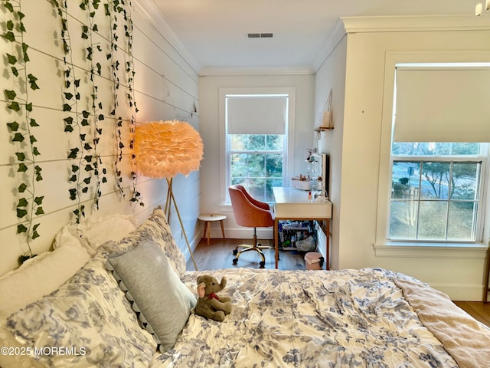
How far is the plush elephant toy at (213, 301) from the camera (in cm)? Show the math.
Edges: (212, 276), (213, 320)
Physical size: about 22.6 cm
Size in the image = sqrt((213 - 212)^2 + (320 - 276)^2) = 44 px
Focal length: about 300 px
Distance from the camera = focal length * physical size / size in the image = 300 * 22.6 / 44 = 154.1 cm
